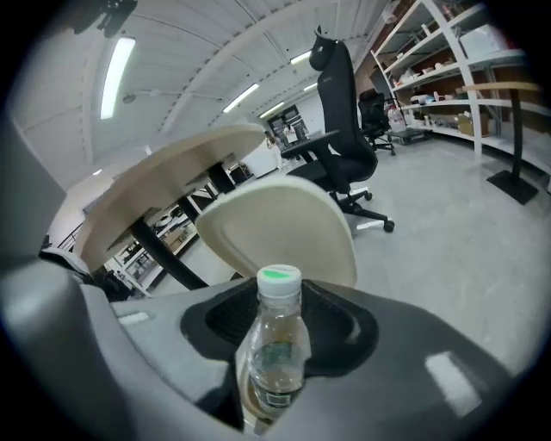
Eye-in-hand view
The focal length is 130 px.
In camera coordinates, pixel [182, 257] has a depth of 2.069 metres.
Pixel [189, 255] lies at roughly 1.972 metres from the camera.
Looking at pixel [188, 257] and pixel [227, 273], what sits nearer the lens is pixel [227, 273].
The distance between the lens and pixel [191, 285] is 0.455 metres.
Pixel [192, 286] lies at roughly 0.457 metres from the camera.
